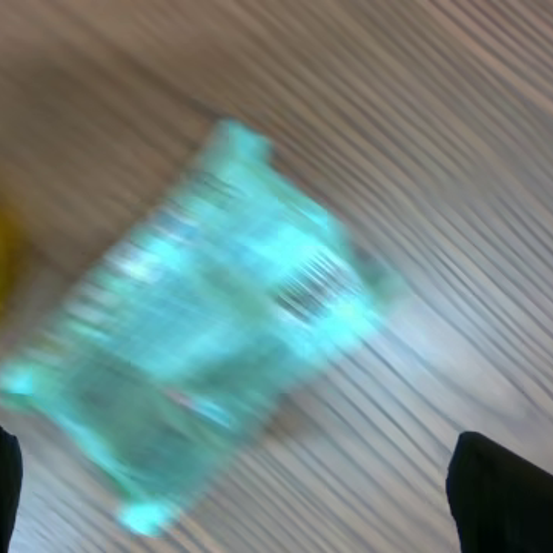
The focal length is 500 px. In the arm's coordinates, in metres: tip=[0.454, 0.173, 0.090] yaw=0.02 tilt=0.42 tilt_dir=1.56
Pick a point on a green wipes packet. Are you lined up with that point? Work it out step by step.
Green wipes packet: pixel (217, 307)
Spot straight below the gripper: (223, 366)
Error right in the picture ≈ -0.003 m
Error up in the picture ≈ 0.021 m
Picture right, in the arm's axes = (cos(yaw), sin(yaw)) = (cos(0.02), sin(0.02)) = (1.000, 0.020)
Picture up, in the arm's axes = (-sin(yaw), cos(yaw)) = (-0.020, 1.000)
Move = error right × picture right + error up × picture up = -0.003 × (1.000, 0.020) + 0.021 × (-0.020, 1.000) = (-0.003, 0.021) m
New position = tip + move = (0.454, 0.173) + (-0.003, 0.021) = (0.451, 0.194) m
Length of the move = √((-0.003)² + 0.021²) = 0.021 m
Lined up (within 0.02 m)? 0.021 ≥ 0.02, so no
